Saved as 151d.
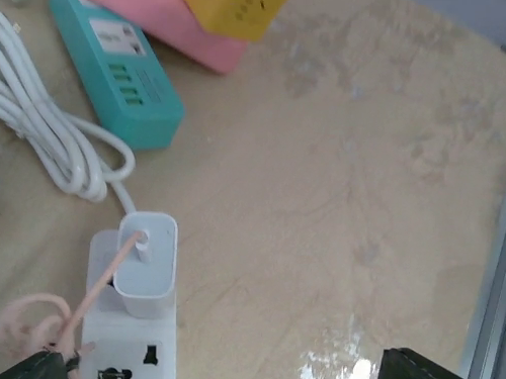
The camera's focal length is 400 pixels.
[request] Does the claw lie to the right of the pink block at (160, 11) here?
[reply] Yes.
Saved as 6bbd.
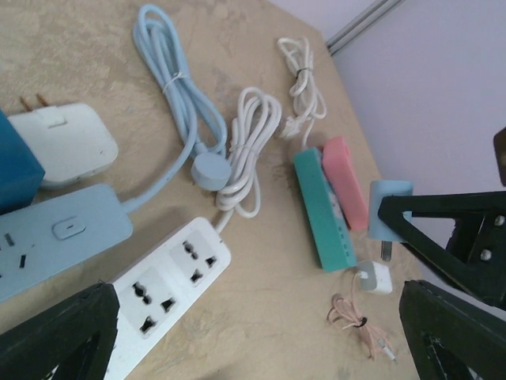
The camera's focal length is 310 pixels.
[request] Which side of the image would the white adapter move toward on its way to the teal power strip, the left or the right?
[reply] Right.
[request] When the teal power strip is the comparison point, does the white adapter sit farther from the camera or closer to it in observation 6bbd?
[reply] Closer.
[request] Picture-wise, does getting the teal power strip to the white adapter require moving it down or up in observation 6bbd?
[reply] Up.
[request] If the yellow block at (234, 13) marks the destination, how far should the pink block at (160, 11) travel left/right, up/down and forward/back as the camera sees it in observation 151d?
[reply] Right: 55mm, down: 6mm, back: 9mm.
